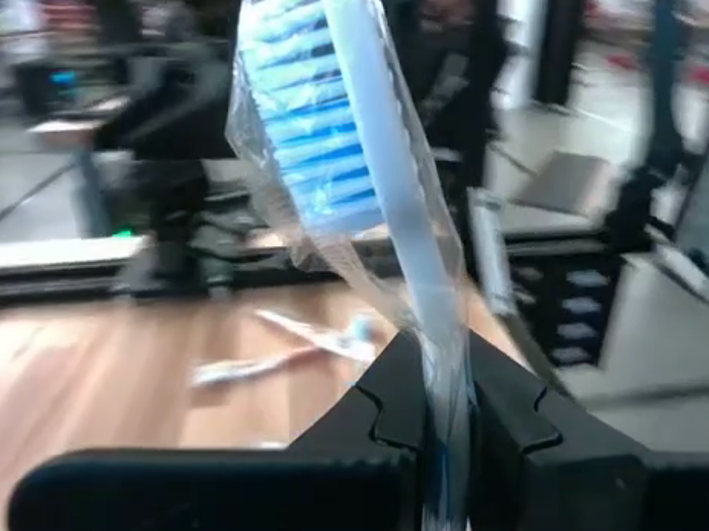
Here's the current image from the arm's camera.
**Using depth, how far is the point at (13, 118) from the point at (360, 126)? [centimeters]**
554.0 centimeters

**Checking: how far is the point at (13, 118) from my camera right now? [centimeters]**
456.4 centimeters

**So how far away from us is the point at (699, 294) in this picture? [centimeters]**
230.2 centimeters

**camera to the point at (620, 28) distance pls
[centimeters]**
459.7 centimeters

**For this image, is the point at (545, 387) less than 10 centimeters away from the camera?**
Yes

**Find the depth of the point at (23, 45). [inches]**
159.6 inches

